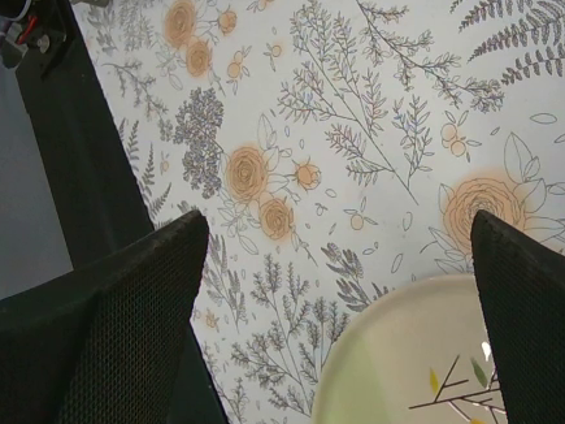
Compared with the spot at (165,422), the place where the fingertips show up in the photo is higher.
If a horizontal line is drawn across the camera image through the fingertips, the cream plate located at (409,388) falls below it.
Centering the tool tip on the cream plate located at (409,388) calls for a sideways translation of 1.5 inches to the right.
